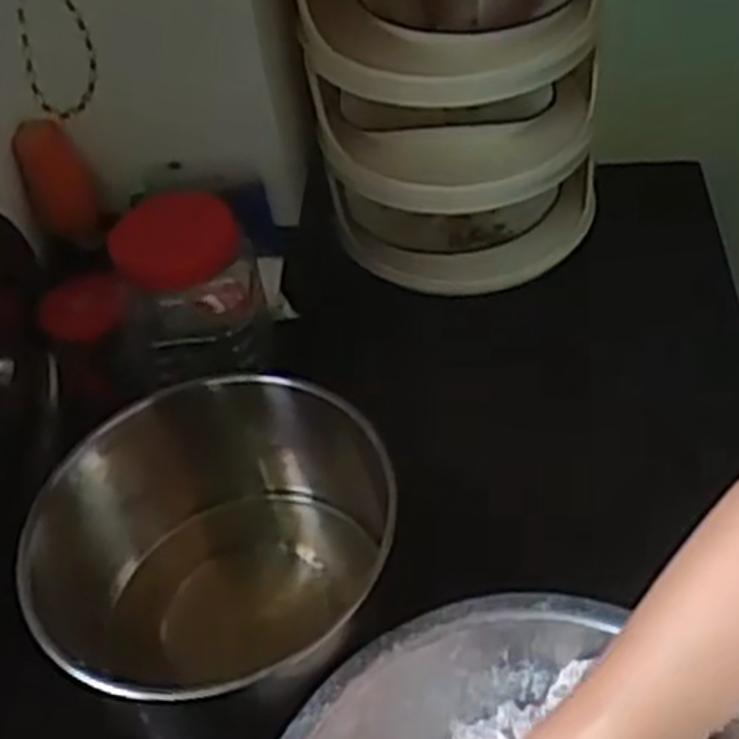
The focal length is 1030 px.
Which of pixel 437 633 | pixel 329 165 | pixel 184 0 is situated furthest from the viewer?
pixel 329 165

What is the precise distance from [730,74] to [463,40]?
1.322 feet

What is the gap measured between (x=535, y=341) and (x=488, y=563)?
222 mm

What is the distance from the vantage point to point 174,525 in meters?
0.736

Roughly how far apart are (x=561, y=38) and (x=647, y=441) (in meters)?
0.399

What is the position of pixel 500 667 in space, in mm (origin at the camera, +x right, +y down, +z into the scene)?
(77, 171, 616)

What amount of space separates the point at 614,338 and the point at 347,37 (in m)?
0.369

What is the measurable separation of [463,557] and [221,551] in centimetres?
30.6

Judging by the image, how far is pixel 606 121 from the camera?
100.2 cm

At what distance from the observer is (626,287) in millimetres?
916

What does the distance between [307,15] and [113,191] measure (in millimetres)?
222

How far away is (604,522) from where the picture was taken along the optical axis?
985 millimetres

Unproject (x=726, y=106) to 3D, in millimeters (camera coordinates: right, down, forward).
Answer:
(369, -271, 1015)

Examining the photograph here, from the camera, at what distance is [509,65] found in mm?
740

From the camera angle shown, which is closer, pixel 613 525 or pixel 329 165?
pixel 329 165

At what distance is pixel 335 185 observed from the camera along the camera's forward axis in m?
0.865

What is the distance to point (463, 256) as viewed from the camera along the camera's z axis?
86.9 cm

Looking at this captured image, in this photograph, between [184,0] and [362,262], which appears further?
[362,262]

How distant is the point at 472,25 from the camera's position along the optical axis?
78.1 cm

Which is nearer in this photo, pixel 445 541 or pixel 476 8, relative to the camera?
pixel 476 8

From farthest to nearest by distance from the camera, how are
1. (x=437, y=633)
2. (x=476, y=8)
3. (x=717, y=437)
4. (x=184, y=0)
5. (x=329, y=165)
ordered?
1. (x=717, y=437)
2. (x=329, y=165)
3. (x=476, y=8)
4. (x=184, y=0)
5. (x=437, y=633)

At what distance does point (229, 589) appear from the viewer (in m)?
0.703

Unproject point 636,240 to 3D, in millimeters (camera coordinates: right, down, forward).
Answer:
(242, -117, 908)
